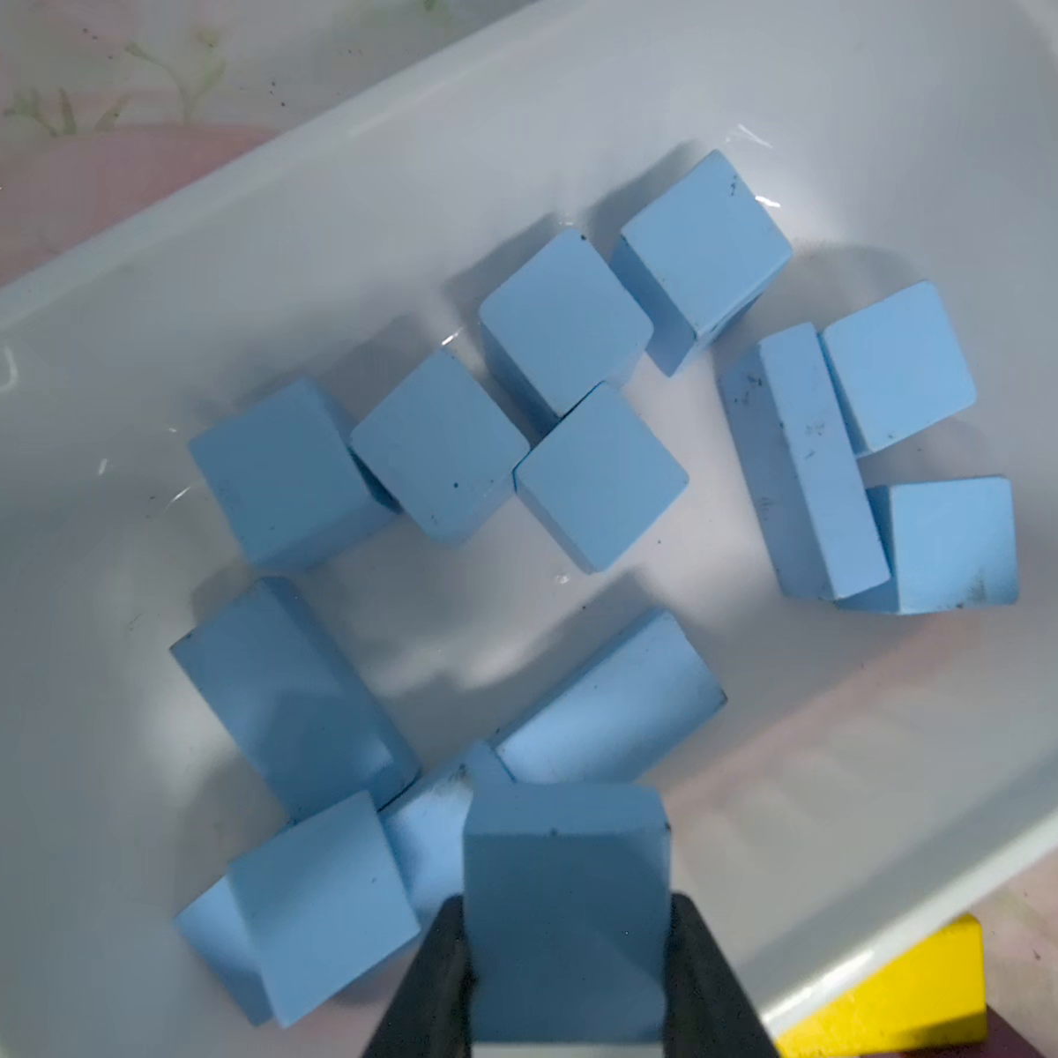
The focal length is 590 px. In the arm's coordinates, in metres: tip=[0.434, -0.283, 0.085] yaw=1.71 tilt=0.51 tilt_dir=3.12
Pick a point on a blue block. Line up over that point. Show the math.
Blue block: pixel (700, 255)
Spot straight below the gripper: (567, 902)
Offset right in the image ≈ 0.035 m
Offset up in the image ≈ 0.120 m
Image right, in the arm's axes = (cos(yaw), sin(yaw)) = (cos(1.71), sin(1.71)) = (-0.139, 0.990)
Image up, in the arm's axes = (-sin(yaw), cos(yaw)) = (-0.990, -0.139)
Move = offset right * image right + offset up * image up = 0.035 * (-0.139, 0.990) + 0.120 * (-0.990, -0.139) = (-0.124, 0.018) m
Target = tip + move = (0.434, -0.283) + (-0.124, 0.018) = (0.310, -0.265) m
Distance to move = sqrt((-0.124)^2 + 0.018^2) = 0.125 m
Lined up to begin with (within 0.02 m)? 0.125 >= 0.02, so no
